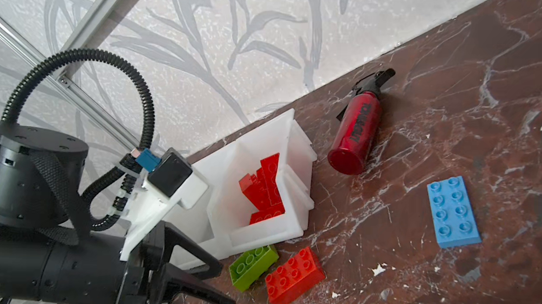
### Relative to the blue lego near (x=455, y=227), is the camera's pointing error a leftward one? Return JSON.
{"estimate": "yes"}

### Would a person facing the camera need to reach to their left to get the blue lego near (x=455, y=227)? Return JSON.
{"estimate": "yes"}

